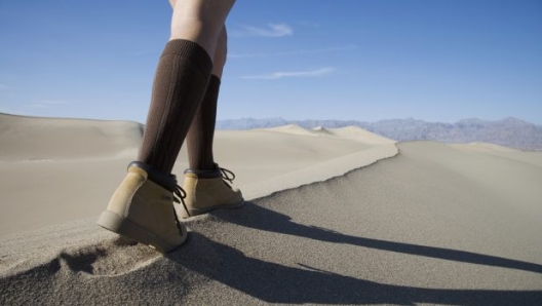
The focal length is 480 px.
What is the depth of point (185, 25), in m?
1.02
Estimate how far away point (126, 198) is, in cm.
92.6
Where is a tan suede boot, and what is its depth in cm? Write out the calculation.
Position in the image: (145, 209)
Endpoints: (128, 165), (168, 251)
Size in pixels = √((168 - 128)² + (251 - 165)²) = 95 px
True size ≈ 18.8 cm
Distance = focal length · true size / size in pixels = 480 · 18.8 / 95 = 95.0 cm
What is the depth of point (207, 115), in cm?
127.5
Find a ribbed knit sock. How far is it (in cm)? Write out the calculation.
Position in the image: (173, 102)
Endpoints: (155, 167), (191, 41)
Size in pixels = √((191 - 155)² + (167 - 41)²) = 131 px
True size ≈ 26.9 cm
Distance = focal length · true size / size in pixels = 480 · 26.9 / 131 = 98.6 cm
